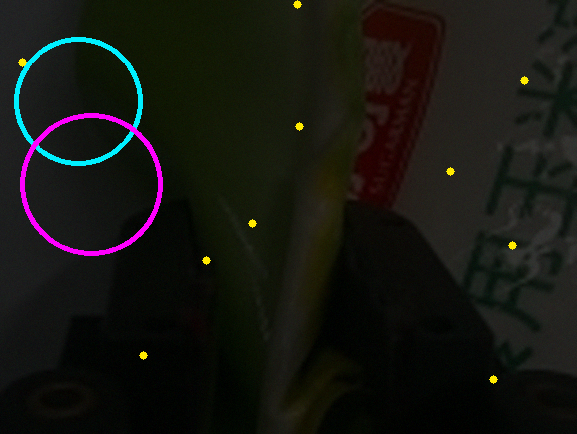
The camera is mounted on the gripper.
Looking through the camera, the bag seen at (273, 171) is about 8.8 centimeters away.
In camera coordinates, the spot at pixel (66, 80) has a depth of 13.0 centimeters.
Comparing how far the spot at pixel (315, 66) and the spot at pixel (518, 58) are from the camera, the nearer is the spot at pixel (315, 66).
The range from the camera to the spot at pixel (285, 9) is 9.4 centimeters.
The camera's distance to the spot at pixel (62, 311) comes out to 11.0 centimeters.
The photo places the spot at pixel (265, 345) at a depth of 8.2 centimeters.
